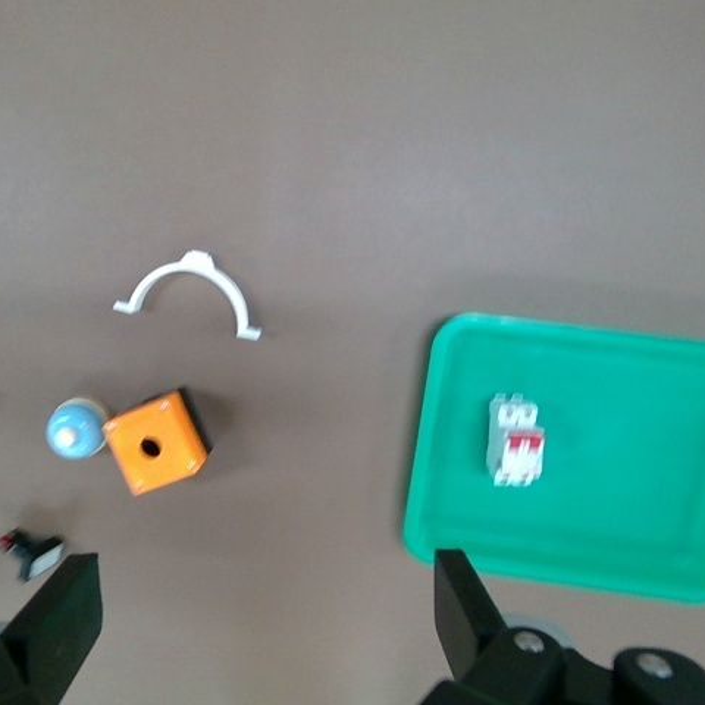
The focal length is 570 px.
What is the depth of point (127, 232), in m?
0.580
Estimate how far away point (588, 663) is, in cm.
10.4
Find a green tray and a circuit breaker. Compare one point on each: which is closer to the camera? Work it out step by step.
Green tray: pixel (654, 551), depth ≈ 59.1 cm
Circuit breaker: pixel (517, 438), depth ≈ 51.6 cm
Depths: 51.6 < 59.1
Closer to the camera: circuit breaker
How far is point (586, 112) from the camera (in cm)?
52.1
